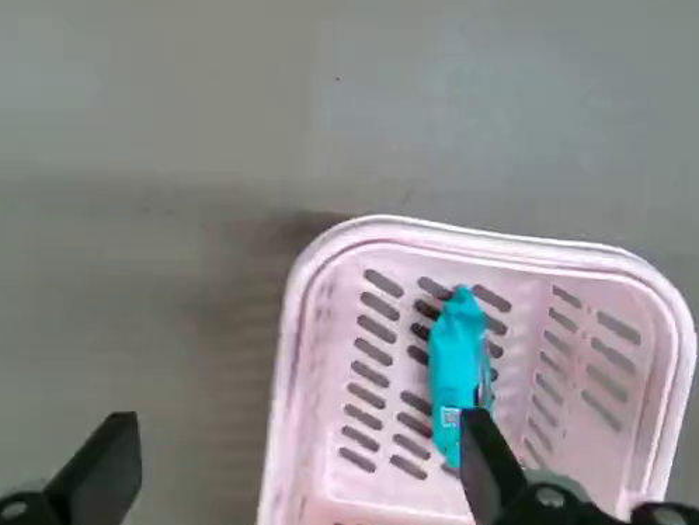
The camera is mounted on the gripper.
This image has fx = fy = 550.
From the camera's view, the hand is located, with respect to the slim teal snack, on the left.
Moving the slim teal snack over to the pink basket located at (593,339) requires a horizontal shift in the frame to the right.
